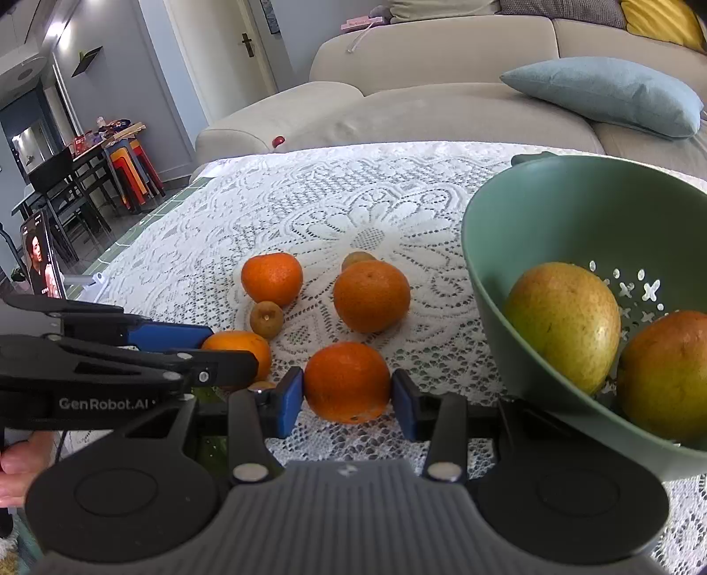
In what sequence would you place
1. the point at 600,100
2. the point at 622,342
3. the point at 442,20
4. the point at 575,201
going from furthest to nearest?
the point at 442,20
the point at 600,100
the point at 575,201
the point at 622,342

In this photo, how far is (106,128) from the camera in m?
1.83

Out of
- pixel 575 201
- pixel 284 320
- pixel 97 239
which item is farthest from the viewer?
pixel 97 239

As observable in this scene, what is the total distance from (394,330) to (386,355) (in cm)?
2.0

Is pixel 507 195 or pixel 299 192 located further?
pixel 299 192

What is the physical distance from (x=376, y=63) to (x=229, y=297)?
3.821ft

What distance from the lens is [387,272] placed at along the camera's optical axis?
19.4cm

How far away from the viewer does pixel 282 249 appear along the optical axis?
319mm

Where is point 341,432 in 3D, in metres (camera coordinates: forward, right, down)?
(0.164, -0.004, 0.071)

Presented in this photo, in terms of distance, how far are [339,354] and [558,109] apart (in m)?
0.70

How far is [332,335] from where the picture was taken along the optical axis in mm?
217

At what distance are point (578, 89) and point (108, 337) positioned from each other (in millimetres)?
773

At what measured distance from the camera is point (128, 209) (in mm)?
2347

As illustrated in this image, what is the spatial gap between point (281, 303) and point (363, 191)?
19.6 cm

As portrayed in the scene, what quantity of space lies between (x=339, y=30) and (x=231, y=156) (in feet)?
3.01

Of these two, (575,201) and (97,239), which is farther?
(97,239)

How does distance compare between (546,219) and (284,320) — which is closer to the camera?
(546,219)

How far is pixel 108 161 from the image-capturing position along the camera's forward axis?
196.9cm

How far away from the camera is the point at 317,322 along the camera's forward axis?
230 mm

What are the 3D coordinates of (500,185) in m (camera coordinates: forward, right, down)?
(0.158, 0.081, -0.061)

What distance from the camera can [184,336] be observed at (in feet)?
0.62

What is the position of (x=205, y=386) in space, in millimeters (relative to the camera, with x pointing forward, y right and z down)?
(138, -66, 40)

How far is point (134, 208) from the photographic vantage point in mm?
2265
